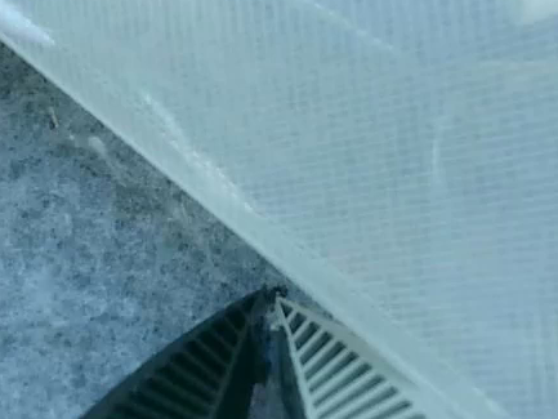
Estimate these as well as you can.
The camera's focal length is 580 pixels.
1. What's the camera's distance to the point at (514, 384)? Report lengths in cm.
Its depth is about 11.7 cm.
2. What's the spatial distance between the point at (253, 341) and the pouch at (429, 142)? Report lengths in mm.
It comes to 56 mm.
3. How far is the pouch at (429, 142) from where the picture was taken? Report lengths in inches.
The depth is 4.9 in.
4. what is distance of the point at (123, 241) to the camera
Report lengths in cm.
13.0 cm.
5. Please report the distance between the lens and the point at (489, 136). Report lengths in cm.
It's about 12.2 cm away.
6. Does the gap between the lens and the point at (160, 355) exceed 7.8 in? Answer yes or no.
No.
